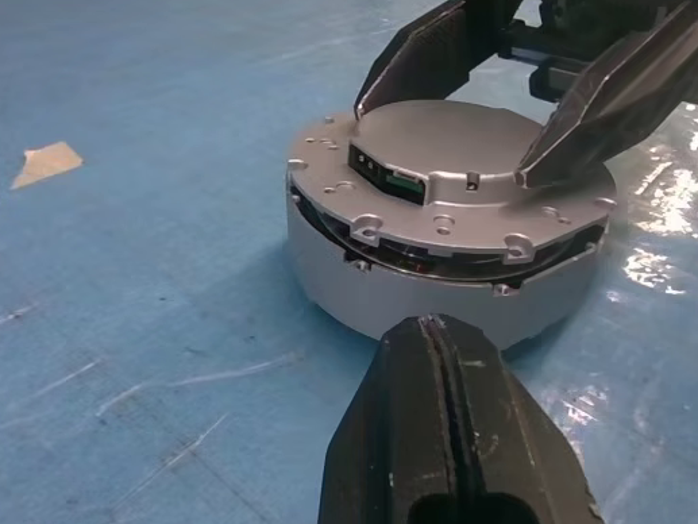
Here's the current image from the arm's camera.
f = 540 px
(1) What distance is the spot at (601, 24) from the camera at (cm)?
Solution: 17.3 cm
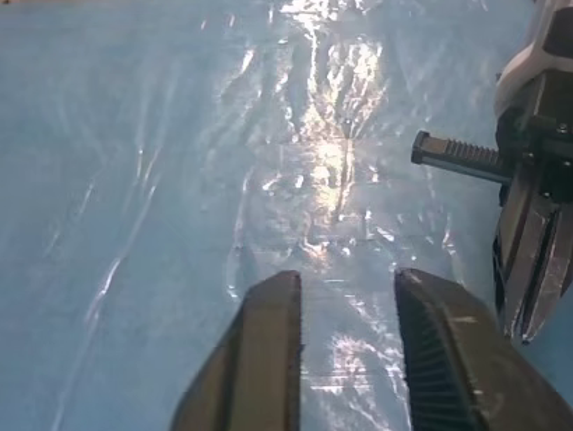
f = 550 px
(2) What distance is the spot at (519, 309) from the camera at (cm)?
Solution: 18.5 cm
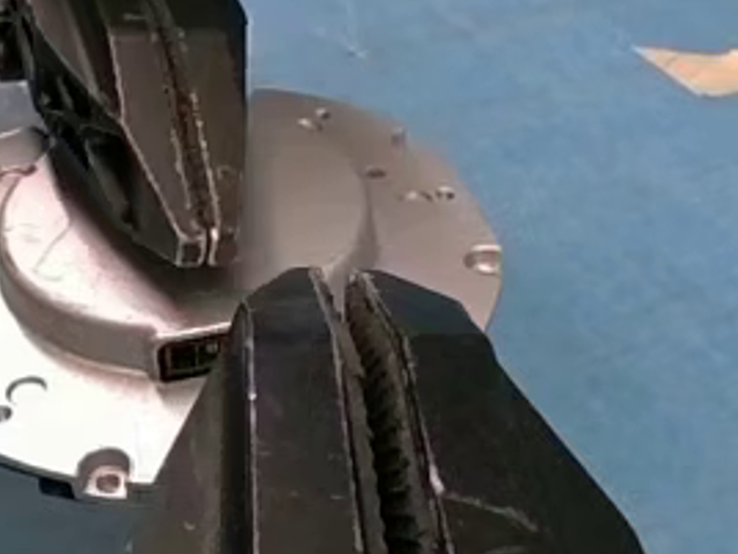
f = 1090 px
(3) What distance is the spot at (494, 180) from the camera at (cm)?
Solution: 25.1 cm
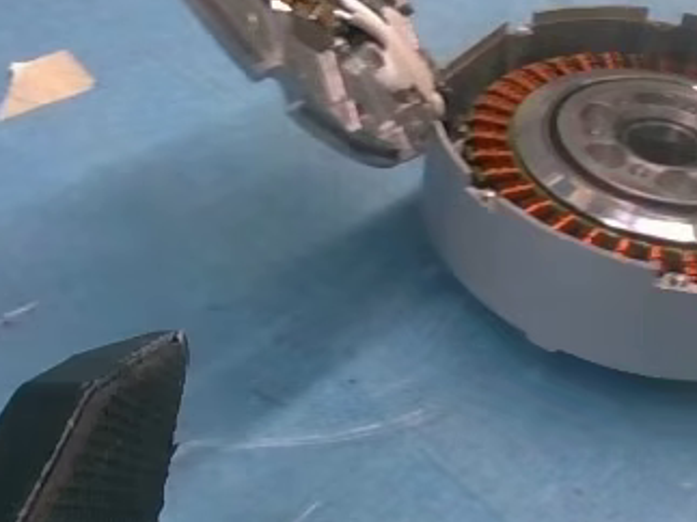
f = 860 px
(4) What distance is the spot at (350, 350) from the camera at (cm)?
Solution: 16.1 cm
